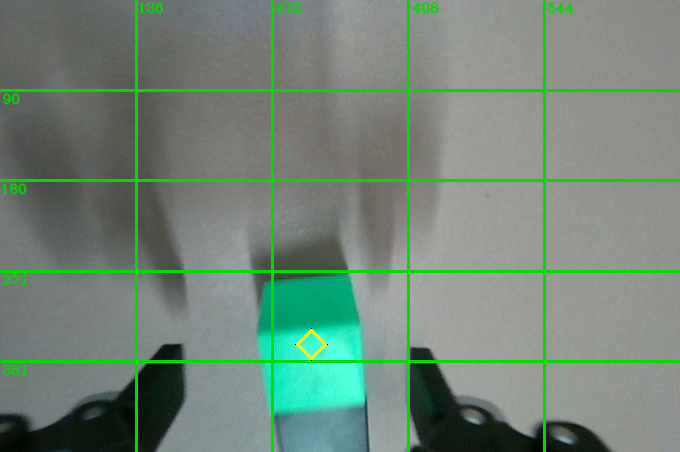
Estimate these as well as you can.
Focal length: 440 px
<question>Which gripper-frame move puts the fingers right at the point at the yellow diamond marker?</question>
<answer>0.6 centimeters to the right, 2.4 centimeters up, 2.6 centimeters back</answer>
